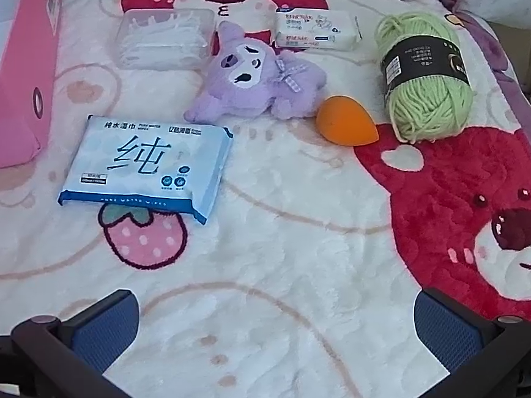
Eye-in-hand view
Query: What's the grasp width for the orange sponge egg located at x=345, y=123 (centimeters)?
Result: 4.7 cm
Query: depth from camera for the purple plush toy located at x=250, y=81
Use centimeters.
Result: 36.8 cm
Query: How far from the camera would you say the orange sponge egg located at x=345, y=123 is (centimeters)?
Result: 36.7 cm
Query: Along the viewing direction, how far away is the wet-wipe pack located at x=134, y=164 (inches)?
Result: 13.1 in
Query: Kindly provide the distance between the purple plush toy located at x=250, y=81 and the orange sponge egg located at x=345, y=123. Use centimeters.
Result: 8.5 cm
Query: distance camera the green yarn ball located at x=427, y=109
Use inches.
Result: 13.7 in
